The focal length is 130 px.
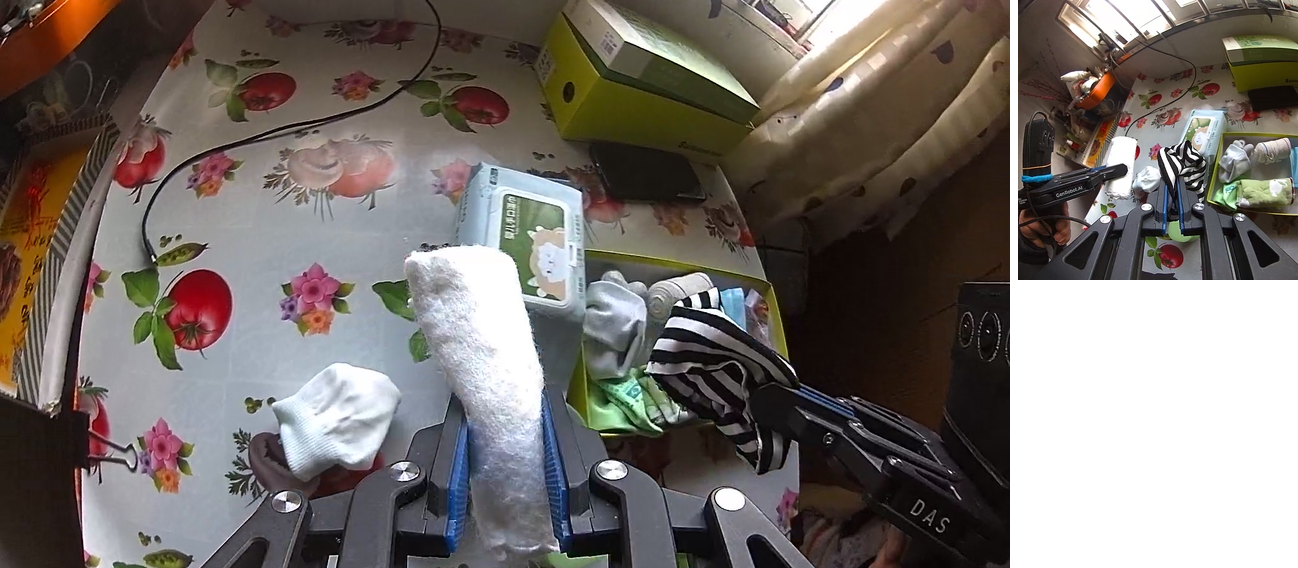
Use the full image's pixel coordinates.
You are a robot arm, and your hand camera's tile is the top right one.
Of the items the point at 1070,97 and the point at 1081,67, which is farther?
the point at 1070,97

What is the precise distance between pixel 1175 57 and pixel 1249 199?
558 millimetres

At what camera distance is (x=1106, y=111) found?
72.4 cm

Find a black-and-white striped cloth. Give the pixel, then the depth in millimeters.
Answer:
[1183, 163], 128 millimeters

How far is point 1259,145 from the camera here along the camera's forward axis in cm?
19.1

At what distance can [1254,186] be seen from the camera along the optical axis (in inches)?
6.68

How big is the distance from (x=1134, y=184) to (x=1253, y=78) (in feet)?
1.445

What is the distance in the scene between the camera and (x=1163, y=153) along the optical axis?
133mm

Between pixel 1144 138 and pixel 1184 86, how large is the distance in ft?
0.875

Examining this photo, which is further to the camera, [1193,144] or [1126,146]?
[1193,144]

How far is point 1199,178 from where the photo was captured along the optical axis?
126 millimetres

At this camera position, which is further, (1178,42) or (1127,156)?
(1178,42)

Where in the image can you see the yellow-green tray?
(1276, 211)

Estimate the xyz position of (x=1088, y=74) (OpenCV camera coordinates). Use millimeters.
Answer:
(-397, -369, 612)

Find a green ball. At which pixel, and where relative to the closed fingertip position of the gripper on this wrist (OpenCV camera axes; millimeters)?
(1175, 233), offset (15, 127, 69)

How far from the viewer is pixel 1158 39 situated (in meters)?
0.426

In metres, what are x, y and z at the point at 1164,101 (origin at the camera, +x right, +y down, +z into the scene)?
(0.026, -0.154, 0.516)

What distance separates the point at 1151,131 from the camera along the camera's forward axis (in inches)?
18.57

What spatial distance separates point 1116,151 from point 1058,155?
114.7cm

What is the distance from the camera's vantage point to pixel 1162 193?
0.093 metres
